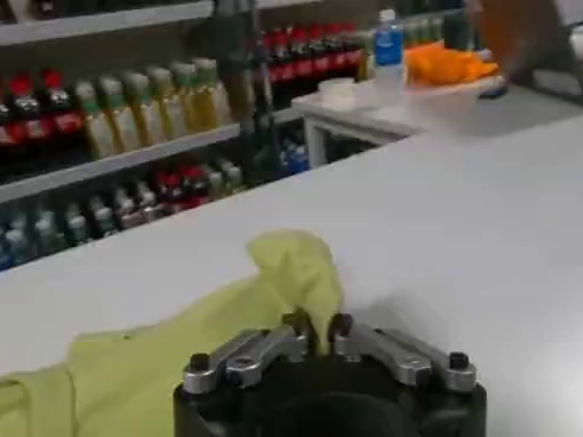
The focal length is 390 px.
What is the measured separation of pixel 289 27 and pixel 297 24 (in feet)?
0.494

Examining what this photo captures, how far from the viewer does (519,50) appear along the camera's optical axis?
0.851 meters

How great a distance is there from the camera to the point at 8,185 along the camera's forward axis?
99.9cm

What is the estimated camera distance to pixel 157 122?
117.2cm

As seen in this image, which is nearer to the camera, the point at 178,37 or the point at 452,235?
the point at 452,235

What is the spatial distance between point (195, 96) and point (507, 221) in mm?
1034

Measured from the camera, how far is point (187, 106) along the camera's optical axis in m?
1.208

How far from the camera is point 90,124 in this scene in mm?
1084

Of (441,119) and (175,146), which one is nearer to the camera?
(441,119)

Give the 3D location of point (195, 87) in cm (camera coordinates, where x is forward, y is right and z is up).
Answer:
(121.0, -29.6, 40.4)

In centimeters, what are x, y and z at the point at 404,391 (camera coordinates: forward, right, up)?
(13.3, 3.9, -5.9)

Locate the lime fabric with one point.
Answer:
[292, 279]

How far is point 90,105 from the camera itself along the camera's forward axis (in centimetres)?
108.2

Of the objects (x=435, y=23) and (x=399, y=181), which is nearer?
(x=399, y=181)

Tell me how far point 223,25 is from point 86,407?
113.9cm

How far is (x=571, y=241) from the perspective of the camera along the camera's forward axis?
355mm

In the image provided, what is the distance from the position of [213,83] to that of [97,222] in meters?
0.549

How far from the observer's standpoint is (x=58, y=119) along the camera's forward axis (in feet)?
3.445
